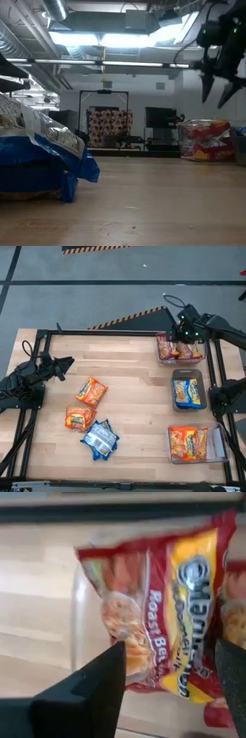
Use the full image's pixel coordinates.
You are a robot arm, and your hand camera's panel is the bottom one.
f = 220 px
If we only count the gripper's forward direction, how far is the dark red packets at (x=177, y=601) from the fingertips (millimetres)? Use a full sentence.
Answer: Only counting the approach direction, the dark red packets at (x=177, y=601) is forward of the fingertip plane by 49mm.
